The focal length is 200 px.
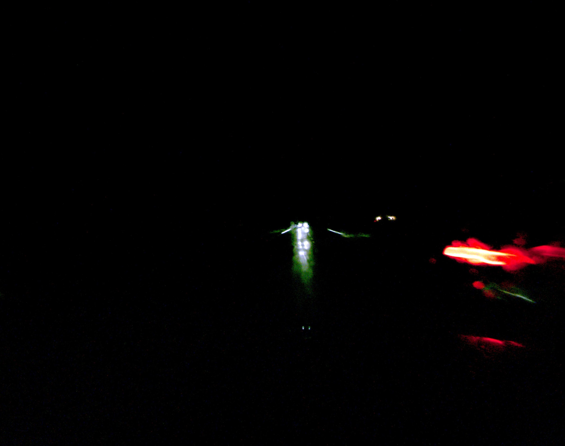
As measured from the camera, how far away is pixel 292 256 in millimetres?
9726

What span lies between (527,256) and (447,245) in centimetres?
88

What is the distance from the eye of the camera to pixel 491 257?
2746 millimetres

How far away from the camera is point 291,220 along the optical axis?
73.9 meters

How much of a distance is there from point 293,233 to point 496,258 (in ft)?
86.9

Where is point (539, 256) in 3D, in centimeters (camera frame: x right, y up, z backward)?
(334, -41, -259)

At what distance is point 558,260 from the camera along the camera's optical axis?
2.52 meters

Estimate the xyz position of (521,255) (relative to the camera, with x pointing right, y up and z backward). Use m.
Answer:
(3.08, -0.40, -2.56)

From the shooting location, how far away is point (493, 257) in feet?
8.94

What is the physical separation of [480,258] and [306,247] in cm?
1009

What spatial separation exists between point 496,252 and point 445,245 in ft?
2.00

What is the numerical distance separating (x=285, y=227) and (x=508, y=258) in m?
45.1

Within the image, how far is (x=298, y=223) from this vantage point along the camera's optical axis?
77.2 meters

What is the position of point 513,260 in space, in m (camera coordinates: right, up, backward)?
(3.02, -0.46, -2.60)

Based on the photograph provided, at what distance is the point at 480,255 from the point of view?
285 cm

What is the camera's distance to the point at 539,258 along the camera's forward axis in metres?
2.62

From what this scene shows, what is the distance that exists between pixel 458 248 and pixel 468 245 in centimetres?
23

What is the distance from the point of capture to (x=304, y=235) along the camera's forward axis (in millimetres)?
25213
